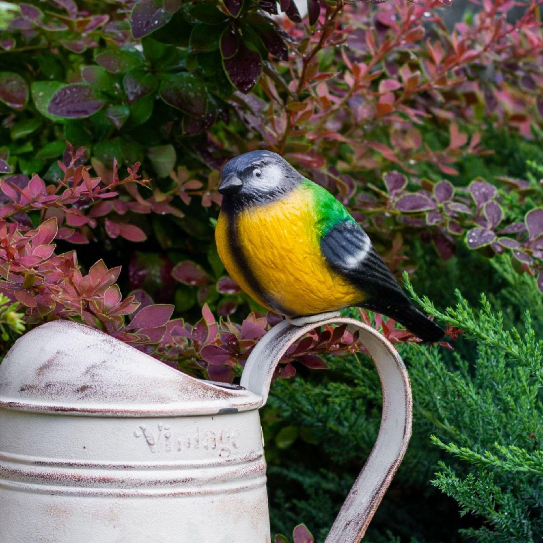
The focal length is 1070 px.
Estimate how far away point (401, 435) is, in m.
0.555
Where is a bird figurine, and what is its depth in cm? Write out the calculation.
Pixel: (303, 248)
Edges: (220, 184), (433, 341)
Size in pixels = sqrt((433 - 220)^2 + (341 - 184)^2) = 265 px
True size: about 13.0 cm
Depth = focal length * true size / size in pixels = 1070 * 13.0 / 265 = 52.5 cm
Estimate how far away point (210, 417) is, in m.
0.501
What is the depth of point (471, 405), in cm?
64.4
